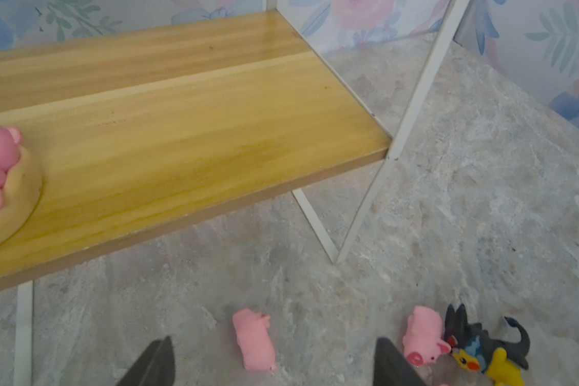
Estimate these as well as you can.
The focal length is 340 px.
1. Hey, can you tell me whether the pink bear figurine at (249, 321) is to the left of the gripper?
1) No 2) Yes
2
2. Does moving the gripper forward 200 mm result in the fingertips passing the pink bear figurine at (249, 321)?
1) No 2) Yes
2
